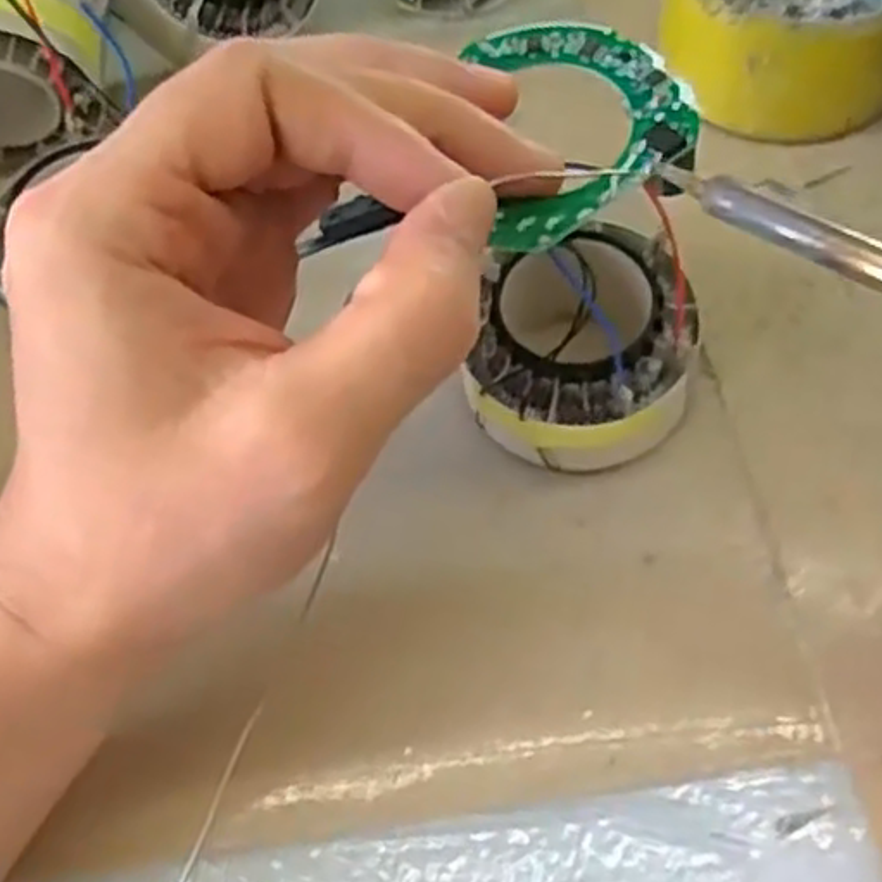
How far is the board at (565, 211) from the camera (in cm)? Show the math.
Edges: (460, 53), (694, 158)
Real size ~ 5.6 cm
Size in pixels = sqrt((694 - 460)**2 + (158 - 53)**2) = 256 px
Focal length ~ 1100 px
Distance = focal length * real size / size in pixels = 1100 * 5.6 / 256 = 24.1 cm
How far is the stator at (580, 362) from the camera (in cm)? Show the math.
Edges: (593, 224), (593, 473)
Real size ~ 6.8 cm
Size in pixels = 473 - 224 = 249 px
Distance = focal length * real size / size in pixels = 1100 * 6.8 / 249 = 30.0 cm
